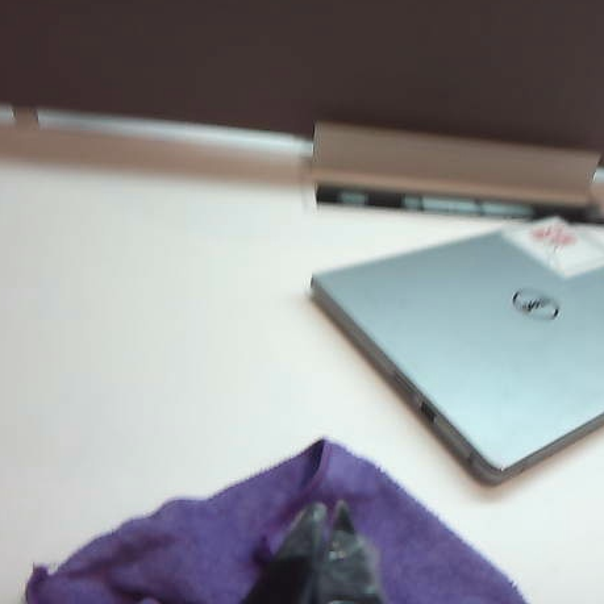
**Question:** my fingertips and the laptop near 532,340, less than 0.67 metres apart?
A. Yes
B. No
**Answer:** A

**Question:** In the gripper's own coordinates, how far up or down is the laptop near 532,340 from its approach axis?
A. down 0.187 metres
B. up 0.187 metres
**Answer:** A

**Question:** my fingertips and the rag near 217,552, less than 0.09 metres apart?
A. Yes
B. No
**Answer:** B

